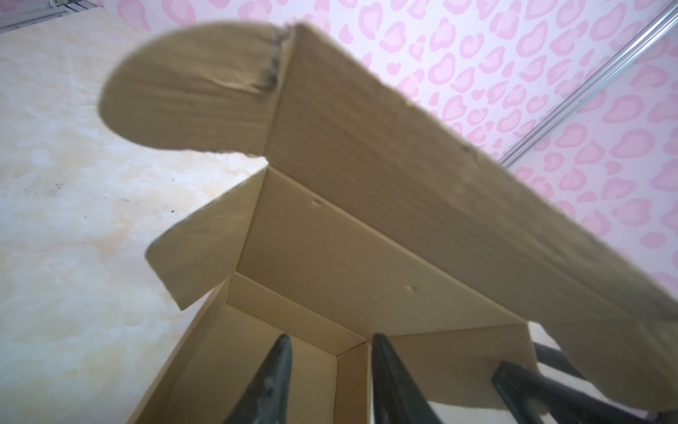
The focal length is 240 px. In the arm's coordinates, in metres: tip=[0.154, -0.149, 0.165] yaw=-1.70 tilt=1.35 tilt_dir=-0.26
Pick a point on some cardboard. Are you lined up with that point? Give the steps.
Cardboard: at (382, 233)
Where the gripper would land if lowered vertically: (228, 420)
Gap right in the image: about 0.000 m
Gap up in the image: about 0.027 m
Image right, in the arm's axes = (cos(yaw), sin(yaw)) = (cos(-1.70), sin(-1.70)) = (-0.129, -0.992)
Image up, in the arm's axes = (-sin(yaw), cos(yaw)) = (0.992, -0.129)
Move = gap right * image right + gap up * image up = 0.000 * (-0.129, -0.992) + 0.027 * (0.992, -0.129) = (0.027, -0.003) m
Target = tip + move = (0.154, -0.149) + (0.027, -0.003) = (0.181, -0.152) m
Distance to move = sqrt(0.027^2 + (-0.003)^2) = 0.027 m
Lined up (within 0.02 m)? 0.027 >= 0.02, so no
